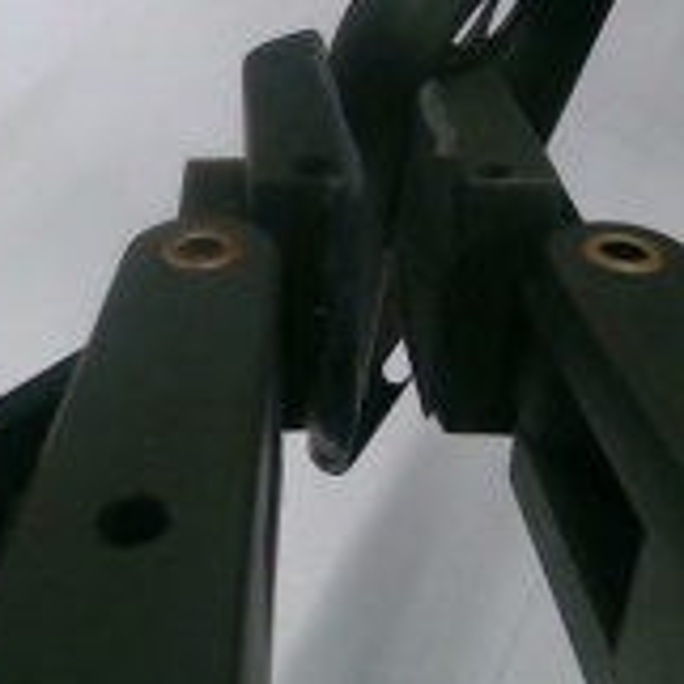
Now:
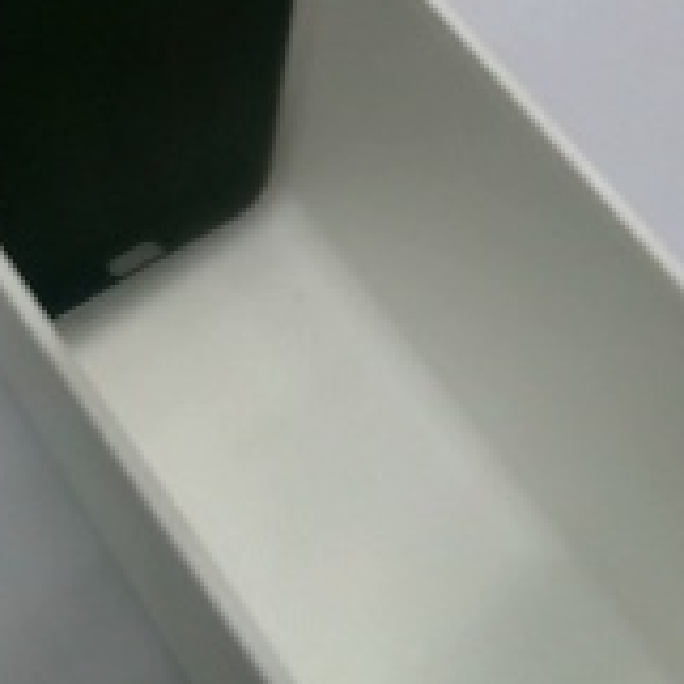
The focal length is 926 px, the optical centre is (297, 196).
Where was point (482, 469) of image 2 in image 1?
out of view
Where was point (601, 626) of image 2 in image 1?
out of view
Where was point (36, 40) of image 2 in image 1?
out of view
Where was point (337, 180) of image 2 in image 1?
out of view
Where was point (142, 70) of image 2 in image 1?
out of view
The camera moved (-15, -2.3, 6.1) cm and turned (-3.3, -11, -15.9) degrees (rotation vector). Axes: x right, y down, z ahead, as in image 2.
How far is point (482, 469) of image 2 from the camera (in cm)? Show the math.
In image 1: out of view, so can't triangulate
Estimated depth ≈ 22.5 cm
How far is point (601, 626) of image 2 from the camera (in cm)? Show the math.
In image 1: out of view, so can't triangulate
Estimated depth ≈ 21.2 cm
